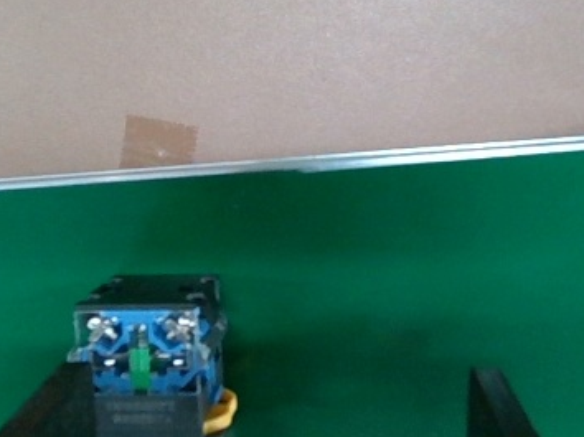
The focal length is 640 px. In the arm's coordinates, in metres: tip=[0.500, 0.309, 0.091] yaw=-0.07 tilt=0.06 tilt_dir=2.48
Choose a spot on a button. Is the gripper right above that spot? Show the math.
Button: pixel (147, 355)
Spot straight below the gripper: (297, 343)
Gap right in the image: about -0.035 m
Gap up in the image: about 0.009 m
Image right, in the arm's axes = (cos(yaw), sin(yaw)) = (cos(-0.07), sin(-0.07)) = (0.998, -0.070)
Image up, in the arm's axes = (-sin(yaw), cos(yaw)) = (0.070, 0.998)
Move = gap right * image right + gap up * image up = -0.035 * (0.998, -0.070) + 0.009 * (0.070, 0.998) = (-0.034, 0.011) m
New position = tip + move = (0.500, 0.309) + (-0.034, 0.011) = (0.466, 0.320) m
Length of the move = sqrt((-0.034)^2 + 0.011^2) = 0.036 m
Lined up (within 0.02 m)? 0.036 >= 0.02, so no
